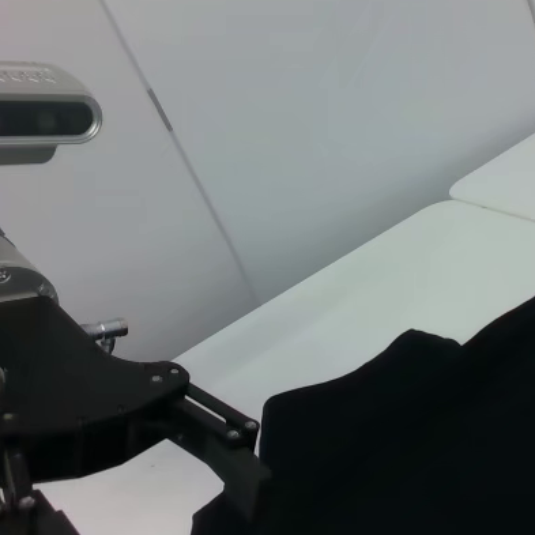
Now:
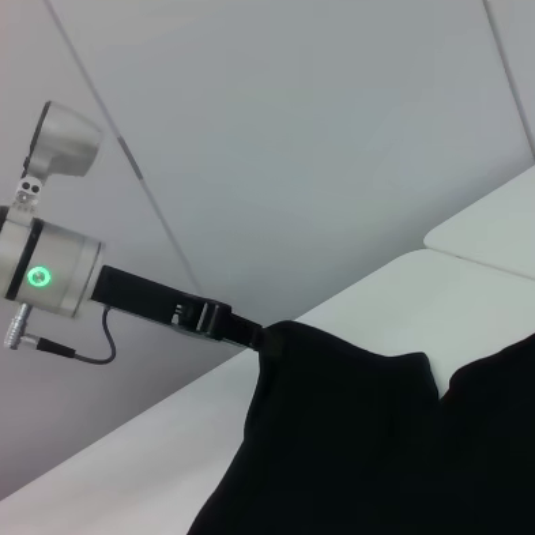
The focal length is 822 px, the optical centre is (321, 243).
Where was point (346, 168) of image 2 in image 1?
[372, 119]
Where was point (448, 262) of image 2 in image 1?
[473, 212]
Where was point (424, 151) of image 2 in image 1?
[449, 103]
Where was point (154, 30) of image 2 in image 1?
out of view
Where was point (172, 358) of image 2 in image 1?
[202, 307]
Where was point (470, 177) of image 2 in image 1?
[496, 129]
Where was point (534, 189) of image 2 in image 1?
out of view
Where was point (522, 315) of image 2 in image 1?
out of view
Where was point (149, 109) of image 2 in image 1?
[177, 61]
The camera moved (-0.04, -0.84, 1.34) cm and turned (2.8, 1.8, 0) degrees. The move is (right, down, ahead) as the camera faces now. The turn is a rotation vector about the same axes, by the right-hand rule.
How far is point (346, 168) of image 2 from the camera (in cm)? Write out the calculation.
Match in image 1: (372, 119)
Lens distortion: small
With the camera's turn undone = (372, 119) rotated by (-2.8, -1.8, 0) degrees = (346, 160)
Shift in y = 160 − 168 = -8 px, too small to triangulate
Estimated depth ≈ 80.9 cm
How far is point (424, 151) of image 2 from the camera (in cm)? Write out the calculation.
Match in image 1: (449, 103)
Lens distortion: small
With the camera's turn undone = (449, 103) rotated by (-2.8, -1.8, 0) degrees = (422, 145)
Shift in y = 145 − 151 = -6 px, too small to triangulate
Estimated depth ≈ 83.6 cm
